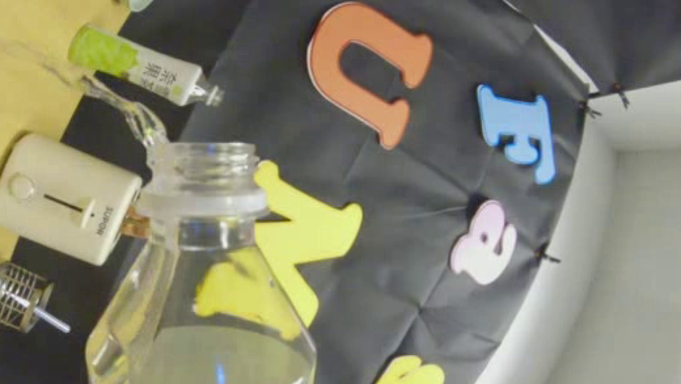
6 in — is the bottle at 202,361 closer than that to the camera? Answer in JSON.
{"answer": true}
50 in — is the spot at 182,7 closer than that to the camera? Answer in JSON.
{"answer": true}
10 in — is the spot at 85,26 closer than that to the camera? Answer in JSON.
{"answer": false}
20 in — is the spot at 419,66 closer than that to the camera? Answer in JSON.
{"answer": false}
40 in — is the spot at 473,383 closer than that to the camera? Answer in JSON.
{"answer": false}
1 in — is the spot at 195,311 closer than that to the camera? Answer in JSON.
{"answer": false}
